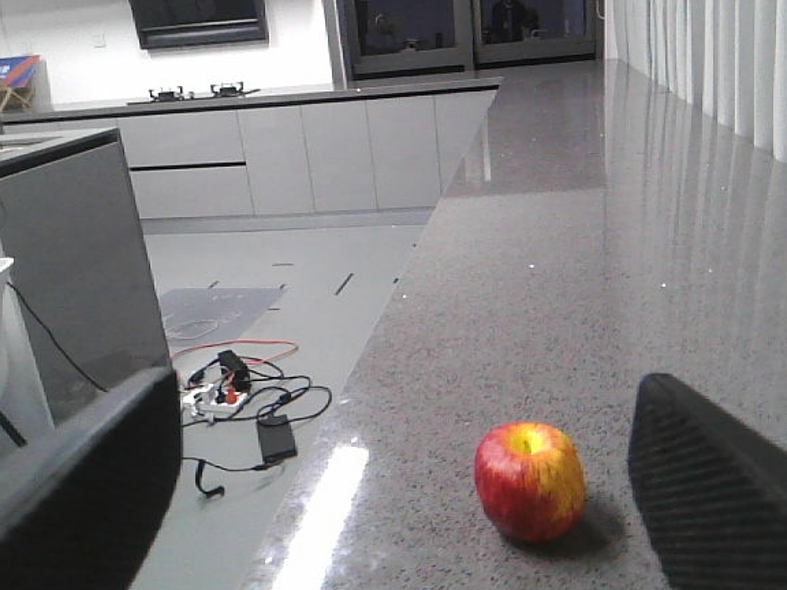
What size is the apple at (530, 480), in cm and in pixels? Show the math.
Actual size ≈ 7.3 cm
Endpoints: (530, 422), (530, 541)
Size in the image = 541 - 422 = 119 px
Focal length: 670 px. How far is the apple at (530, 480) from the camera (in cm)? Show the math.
Distance from the camera = focal length · actual size / size in the image = 670 · 7.3 / 119 = 41.1 cm
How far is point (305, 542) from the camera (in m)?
0.456
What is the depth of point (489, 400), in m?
0.606
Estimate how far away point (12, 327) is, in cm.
182.5
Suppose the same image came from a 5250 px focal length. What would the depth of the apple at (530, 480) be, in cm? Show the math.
Distance from the camera = focal length · actual size / size in the image = 5250 · 7.3 / 119 = 322.1 cm
